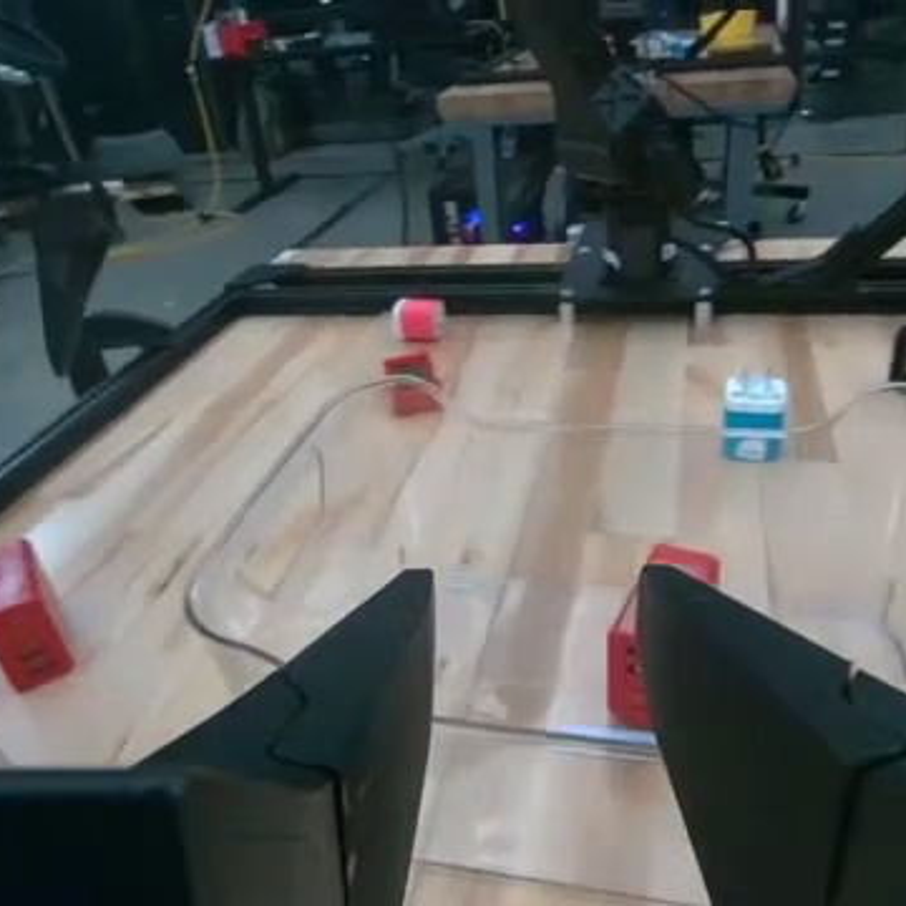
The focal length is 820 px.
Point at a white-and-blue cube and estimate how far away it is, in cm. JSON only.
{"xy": [758, 391], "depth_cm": 46.6}
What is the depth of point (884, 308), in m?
0.64
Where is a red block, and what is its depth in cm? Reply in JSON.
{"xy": [16, 600], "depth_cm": 36.0}
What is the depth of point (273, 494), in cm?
50.1
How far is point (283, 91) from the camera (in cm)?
473.7
